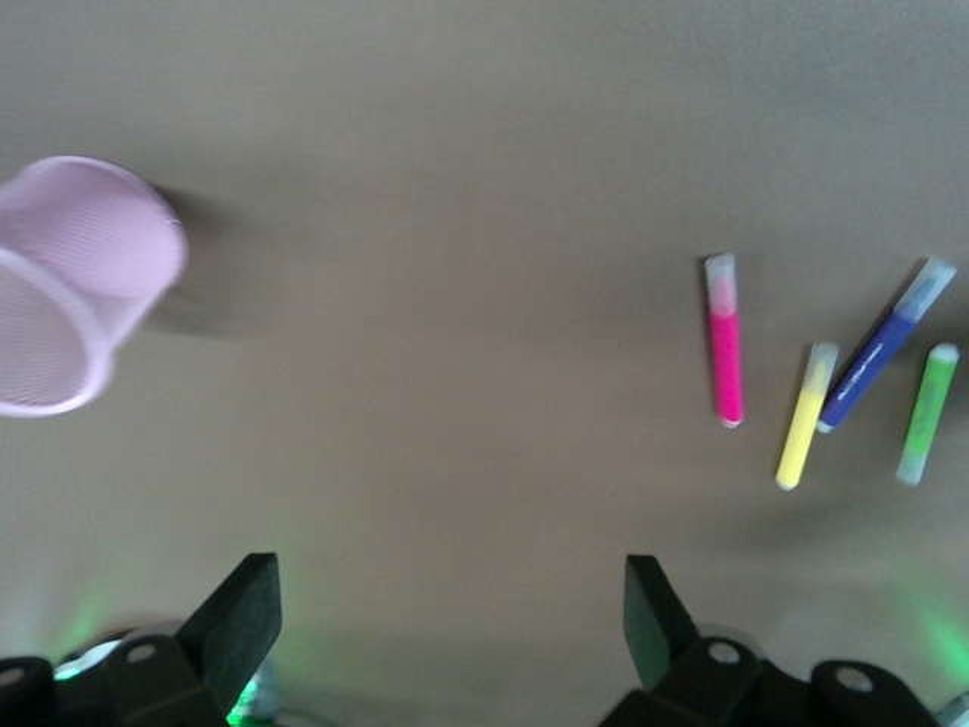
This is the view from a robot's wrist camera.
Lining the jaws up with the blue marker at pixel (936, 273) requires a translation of 0.272 m to the right and 0.103 m up.
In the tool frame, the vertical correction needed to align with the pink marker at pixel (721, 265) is 0.106 m up.
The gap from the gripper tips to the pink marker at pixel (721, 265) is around 0.253 m.
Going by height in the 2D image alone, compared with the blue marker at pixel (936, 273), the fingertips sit lower.
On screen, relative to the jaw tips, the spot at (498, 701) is lower.
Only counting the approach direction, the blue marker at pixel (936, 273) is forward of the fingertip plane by 0.186 m.
